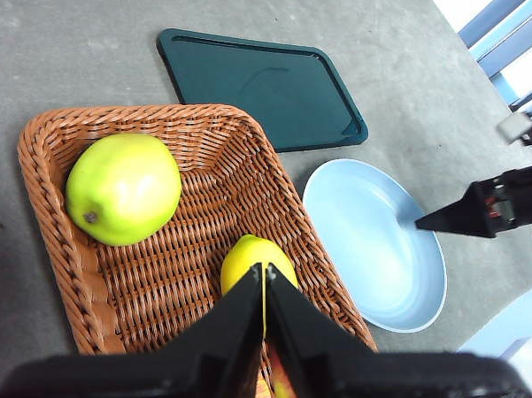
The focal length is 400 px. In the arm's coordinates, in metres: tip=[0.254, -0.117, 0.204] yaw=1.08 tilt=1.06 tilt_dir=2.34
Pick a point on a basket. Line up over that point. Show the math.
Basket: at (178, 274)
Going straight down, the gripper lands at: (128, 385)
Gap right in the image ~ 0.020 m
Gap up in the image ~ 0.079 m
Image right, in the arm's axes = (cos(yaw), sin(yaw)) = (cos(1.08), sin(1.08)) = (0.471, 0.882)
Image up, in the arm's axes = (-sin(yaw), cos(yaw)) = (-0.882, 0.471)
Move = gap right * image right + gap up * image up = 0.020 * (0.471, 0.882) + 0.079 * (-0.882, 0.471) = (-0.060, 0.055) m
Goal = tip + move = (0.254, -0.117) + (-0.060, 0.055) = (0.194, -0.062) m
Length of the move = sqrt((-0.060)**2 + 0.055**2) = 0.081 m
Lined up before moving (within 0.02 m)? 0.081 >= 0.02, so no
